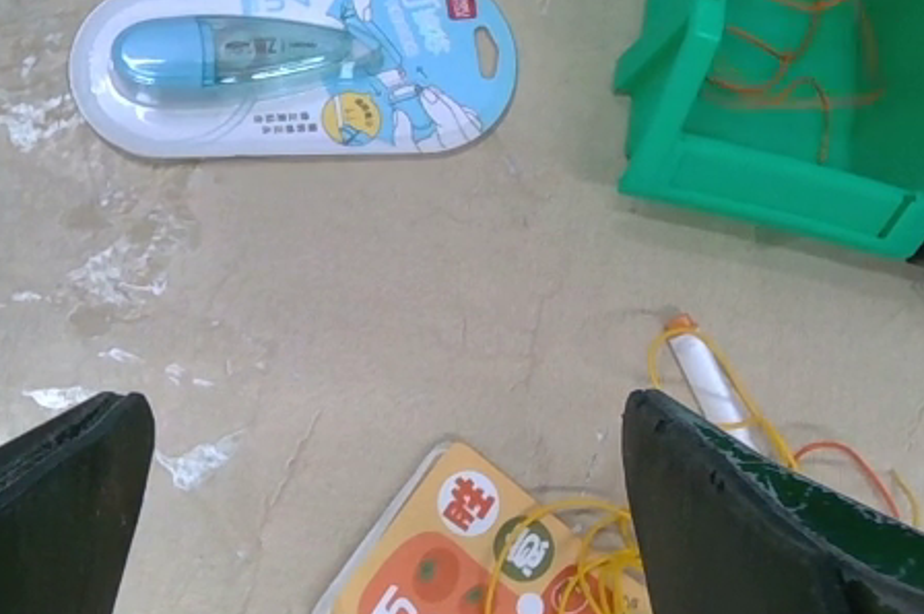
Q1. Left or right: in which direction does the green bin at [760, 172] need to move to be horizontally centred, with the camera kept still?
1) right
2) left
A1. 2)

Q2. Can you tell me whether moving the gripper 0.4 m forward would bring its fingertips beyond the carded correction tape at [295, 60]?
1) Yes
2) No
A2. 1)

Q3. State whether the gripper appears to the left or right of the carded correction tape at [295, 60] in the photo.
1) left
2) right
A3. 2)

